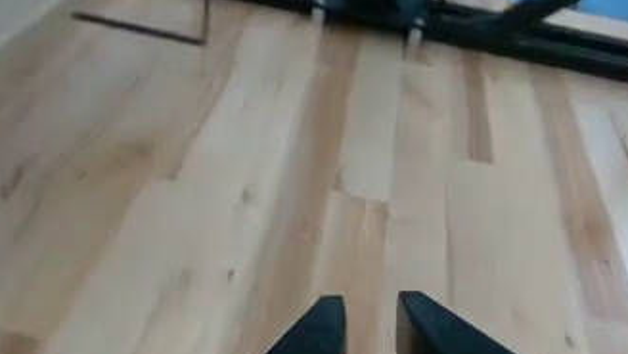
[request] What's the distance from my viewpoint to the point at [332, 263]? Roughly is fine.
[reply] around 40 centimeters
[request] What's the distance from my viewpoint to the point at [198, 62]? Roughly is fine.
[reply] around 58 centimeters
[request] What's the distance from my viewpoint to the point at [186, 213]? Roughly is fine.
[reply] around 42 centimeters
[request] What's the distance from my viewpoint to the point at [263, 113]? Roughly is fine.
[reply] around 53 centimeters
